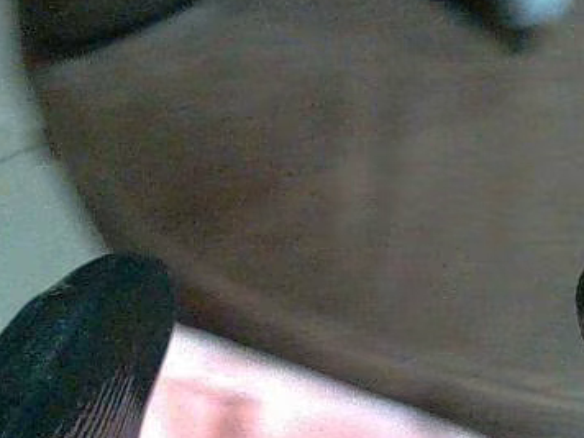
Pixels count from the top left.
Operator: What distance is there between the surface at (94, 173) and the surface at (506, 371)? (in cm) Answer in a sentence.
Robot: The estimated distance from the surface at (506, 371) to the surface at (94, 173) is 21.0 cm.
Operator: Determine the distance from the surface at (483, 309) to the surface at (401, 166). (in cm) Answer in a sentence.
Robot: Taking depth into account, the surface at (483, 309) and the surface at (401, 166) are 6.7 cm apart.
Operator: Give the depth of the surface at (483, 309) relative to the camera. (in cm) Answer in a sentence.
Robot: The z-distance from the camera to the surface at (483, 309) is 25.9 cm.
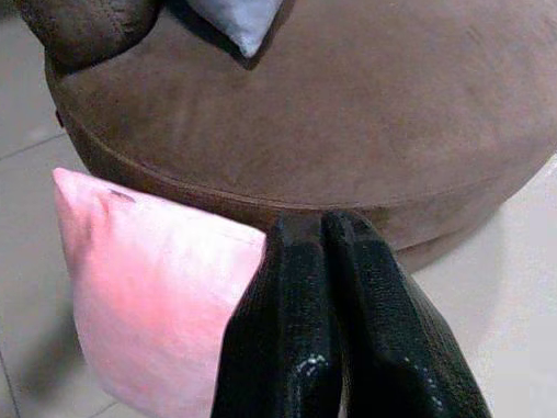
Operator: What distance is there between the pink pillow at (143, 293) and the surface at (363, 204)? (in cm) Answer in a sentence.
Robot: The estimated distance from the surface at (363, 204) to the pink pillow at (143, 293) is 23.1 cm.
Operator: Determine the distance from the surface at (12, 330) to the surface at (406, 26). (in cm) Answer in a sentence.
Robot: Taking depth into account, the surface at (12, 330) and the surface at (406, 26) are 72.9 cm apart.
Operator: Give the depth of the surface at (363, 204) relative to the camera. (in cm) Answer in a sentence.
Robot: The z-distance from the camera to the surface at (363, 204) is 45.0 cm.
